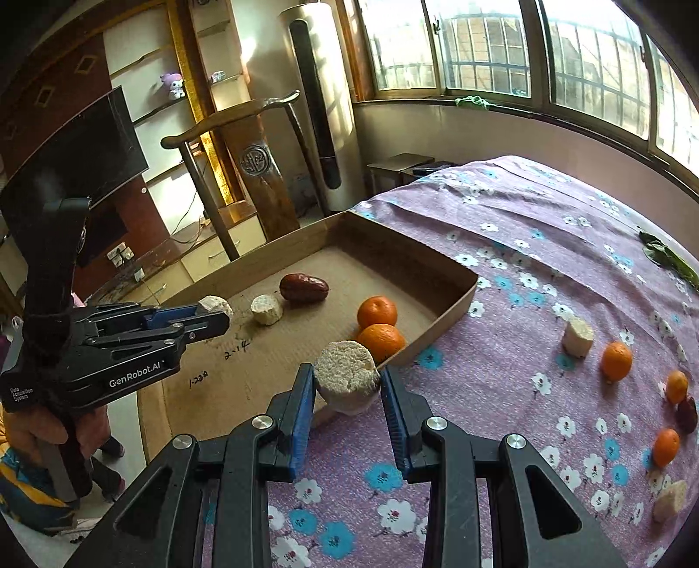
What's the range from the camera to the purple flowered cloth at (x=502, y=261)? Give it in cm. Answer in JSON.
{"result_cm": 28}
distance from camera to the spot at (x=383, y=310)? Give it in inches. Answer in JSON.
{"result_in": 9}
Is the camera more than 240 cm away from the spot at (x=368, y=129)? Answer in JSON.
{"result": false}
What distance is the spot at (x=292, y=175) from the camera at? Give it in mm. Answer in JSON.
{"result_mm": 1936}
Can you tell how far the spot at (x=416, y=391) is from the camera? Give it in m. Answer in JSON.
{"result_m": 0.19}
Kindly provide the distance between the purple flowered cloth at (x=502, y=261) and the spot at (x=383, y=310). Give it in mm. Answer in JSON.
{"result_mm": 176}
